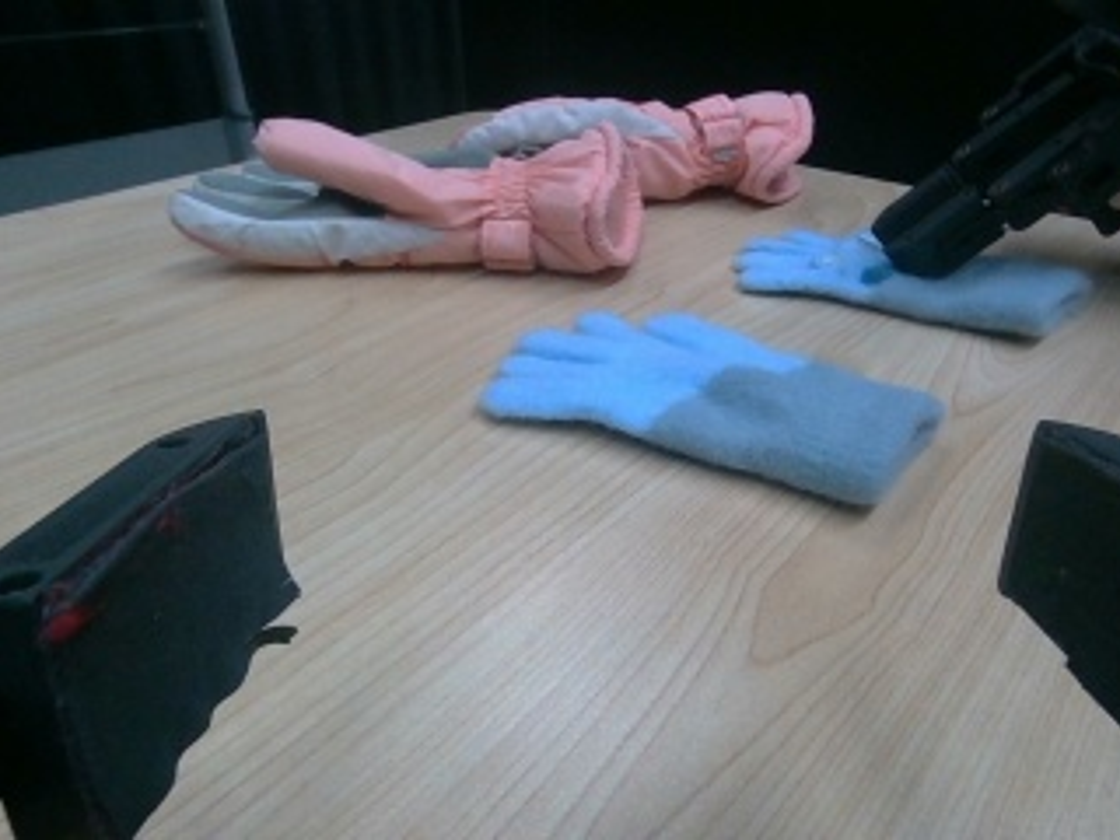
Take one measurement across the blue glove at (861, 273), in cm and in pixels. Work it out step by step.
Actual size ≈ 13.9 cm
Opposite edges: (741, 255), (1080, 307)
Size in the image = sqrt((1080 - 741)^2 + (307 - 255)^2) = 343 px
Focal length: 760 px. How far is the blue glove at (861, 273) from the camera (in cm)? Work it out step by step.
Depth = focal length * actual size / size in the image = 760 * 13.9 / 343 = 30.8 cm
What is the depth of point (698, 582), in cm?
18.3
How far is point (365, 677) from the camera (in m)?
0.16
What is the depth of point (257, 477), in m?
0.09
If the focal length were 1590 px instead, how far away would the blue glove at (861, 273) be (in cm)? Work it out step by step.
Depth = focal length * actual size / size in the image = 1590 * 13.9 / 343 = 64.4 cm
